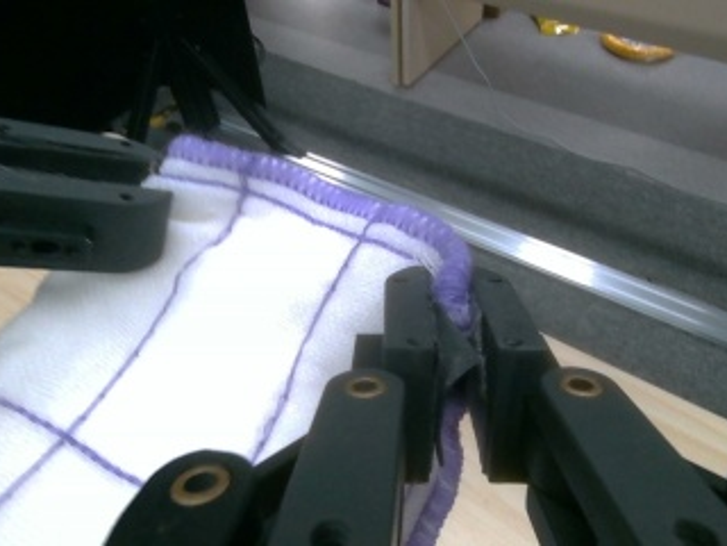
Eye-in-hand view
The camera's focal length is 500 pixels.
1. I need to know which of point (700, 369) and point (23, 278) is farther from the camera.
Point (700, 369).
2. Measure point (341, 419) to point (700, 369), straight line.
1157 millimeters.
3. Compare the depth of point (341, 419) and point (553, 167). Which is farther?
Point (553, 167).
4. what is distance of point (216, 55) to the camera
1403 millimeters.
